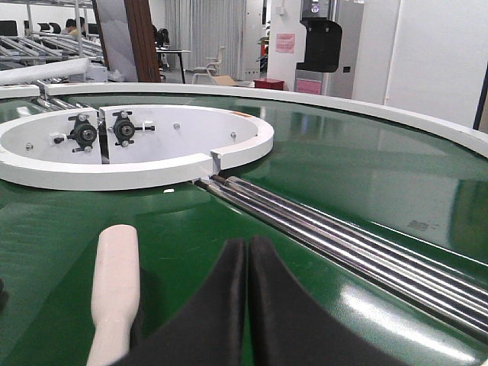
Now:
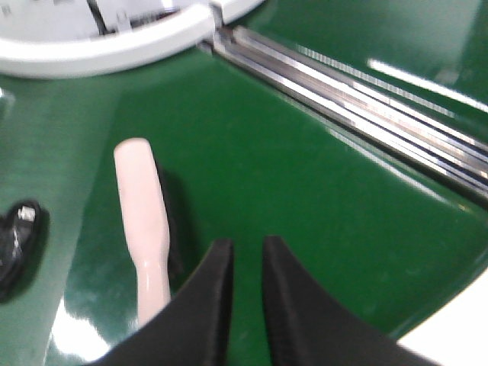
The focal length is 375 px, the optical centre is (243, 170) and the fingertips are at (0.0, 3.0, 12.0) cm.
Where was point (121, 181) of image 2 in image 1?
[100, 254]
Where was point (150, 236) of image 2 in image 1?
[119, 297]
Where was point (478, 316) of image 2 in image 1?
out of view
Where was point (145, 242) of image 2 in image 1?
[111, 302]
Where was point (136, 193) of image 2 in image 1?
[113, 264]
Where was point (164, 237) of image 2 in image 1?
[133, 302]
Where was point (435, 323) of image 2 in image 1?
out of view
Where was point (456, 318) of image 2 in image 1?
out of view
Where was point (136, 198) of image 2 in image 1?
[112, 268]
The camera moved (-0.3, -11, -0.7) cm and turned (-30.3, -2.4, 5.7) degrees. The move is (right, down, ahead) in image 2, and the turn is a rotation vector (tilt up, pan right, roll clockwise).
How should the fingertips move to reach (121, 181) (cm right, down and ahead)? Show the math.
Same point in image 1: (100, 254)
Lens distortion: small
Without the rotation = (100, 254) rotated by (30.3, 2.4, -5.7) degrees = (115, 65)
Disparity in y = 65 - 181 = -116 px
Pixels from centre = 65 - 170 = -105 px
Depth = (focal length * move down - pixels from centre * move ahead) / disparity = (375 * (-11) - (-105) * (-0.7)) / (-116) = (-4125 - 73.5) / (-116) = -4198.5 / (-116) = 36.2 cm
Right of the camera = (x - centre x) * depth / focal length = (121 - 243) * 36.2 / 375 = -11.8 cm
Down from the camera = (y - centre y) * depth / focal length = (181 - 170) * 36.2 / 375 = 1.1 cm
From the fingertips = (right, down, depth) - fingertips = (-11.8, 1.1, 36.2) - (0.0, 3.0, 12.0) = (-11.8, -1.9, 24.2) cm
Between the fingers? no
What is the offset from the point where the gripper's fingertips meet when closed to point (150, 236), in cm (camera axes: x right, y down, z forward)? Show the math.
Same point in image 1: (119, 297)
Lens distortion: small
Without the rotation = (119, 297) rotated by (30.3, 2.4, -5.7) degrees = (144, 103)
Disparity in y = 103 - 236 = -133 px
Pixels from centre = 103 - 170 = -67 px
Depth = (focal length * move down - pixels from centre * move ahead) / disparity = (375 * (-11) - (-67) * (-0.7)) / (-133) = (-4125 - 46.9) / (-133) = -4171.9 / (-133) = 31.4 cm
Right of the camera = (x - centre x) * depth / focal length = (150 - 243) * 31.4 / 375 = -7.8 cm
Down from the camera = (y - centre y) * depth / focal length = (236 - 170) * 31.4 / 375 = 5.5 cm
From the fingertips = (right, down, depth) - fingertips = (-7.8, 5.5, 31.4) - (0.0, 3.0, 12.0) = (-7.8, 2.5, 19.4) cm
Between the fingers? no
